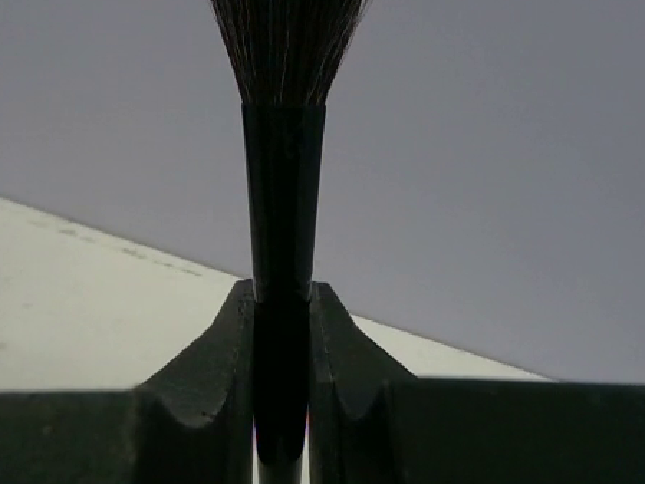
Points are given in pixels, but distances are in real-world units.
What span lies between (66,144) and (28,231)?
0.108m

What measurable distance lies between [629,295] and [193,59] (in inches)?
14.57

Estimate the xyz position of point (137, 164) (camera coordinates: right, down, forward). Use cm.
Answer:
(-17.2, -7.2, 50.9)

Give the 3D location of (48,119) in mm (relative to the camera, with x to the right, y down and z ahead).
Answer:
(-262, -116, 515)

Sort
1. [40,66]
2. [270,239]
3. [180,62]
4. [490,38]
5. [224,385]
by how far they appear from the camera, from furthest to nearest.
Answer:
[40,66]
[180,62]
[490,38]
[270,239]
[224,385]

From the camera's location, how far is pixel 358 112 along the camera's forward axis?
1.347ft

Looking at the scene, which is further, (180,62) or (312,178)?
(180,62)

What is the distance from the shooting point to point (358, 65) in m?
0.391

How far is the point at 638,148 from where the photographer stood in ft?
1.194

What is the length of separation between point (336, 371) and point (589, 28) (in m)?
0.325

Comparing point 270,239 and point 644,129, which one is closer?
point 270,239

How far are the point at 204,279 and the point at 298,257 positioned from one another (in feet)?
1.460

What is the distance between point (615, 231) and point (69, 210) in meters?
0.498

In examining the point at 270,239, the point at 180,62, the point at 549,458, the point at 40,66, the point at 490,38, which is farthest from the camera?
the point at 40,66

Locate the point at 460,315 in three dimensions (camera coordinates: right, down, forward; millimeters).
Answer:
(114, 60, 483)

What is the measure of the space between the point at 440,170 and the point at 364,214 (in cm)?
7.4

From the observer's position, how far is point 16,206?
1.940ft

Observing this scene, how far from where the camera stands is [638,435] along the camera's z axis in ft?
0.112

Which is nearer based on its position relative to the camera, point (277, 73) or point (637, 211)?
point (277, 73)

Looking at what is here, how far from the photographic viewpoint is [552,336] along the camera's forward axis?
0.465 metres

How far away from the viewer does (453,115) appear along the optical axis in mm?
390

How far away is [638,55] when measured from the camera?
0.334 meters

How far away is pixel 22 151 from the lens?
0.551m
